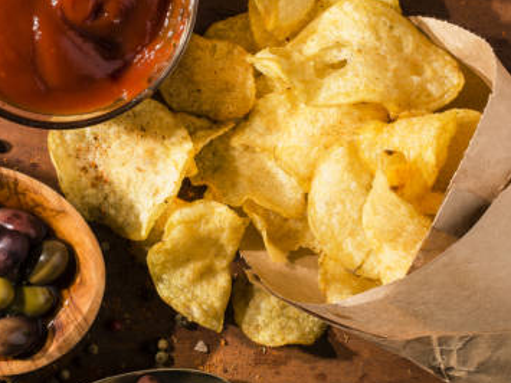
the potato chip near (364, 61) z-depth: 447mm
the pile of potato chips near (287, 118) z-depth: 473mm
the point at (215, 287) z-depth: 477mm
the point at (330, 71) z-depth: 462mm
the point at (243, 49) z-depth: 472mm
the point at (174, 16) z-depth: 437mm
